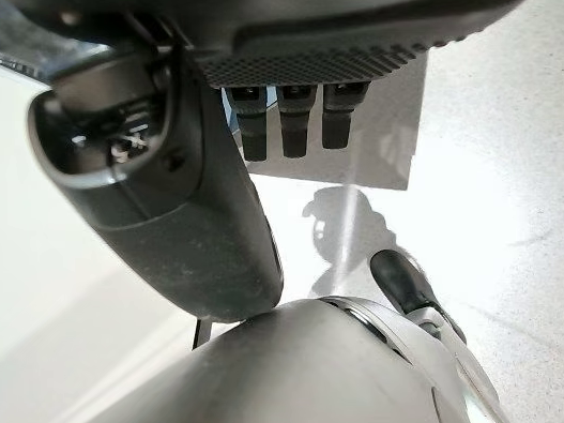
What's the camera's distance to pixel x=487, y=138, in mm? Return JSON.
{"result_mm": 573}
What's the camera's distance to pixel x=543, y=226, in mm? Return JSON.
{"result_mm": 545}
What's the camera's distance to pixel x=13, y=226, in mm? Return JSON.
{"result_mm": 323}
What's the camera's distance to pixel x=493, y=258, in mm? Return JSON.
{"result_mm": 570}
